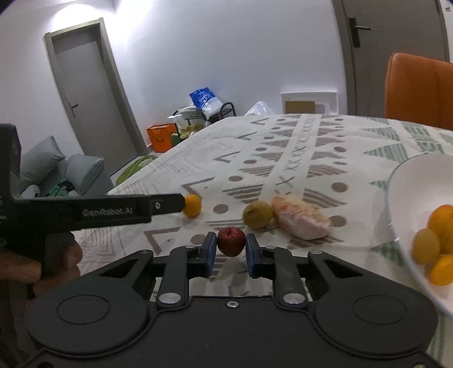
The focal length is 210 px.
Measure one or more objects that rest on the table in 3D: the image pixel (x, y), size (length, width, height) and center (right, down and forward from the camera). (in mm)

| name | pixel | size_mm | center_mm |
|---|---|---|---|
| pink and white lump | [297, 217] | [60, 32, 19] | [65, 31, 180] |

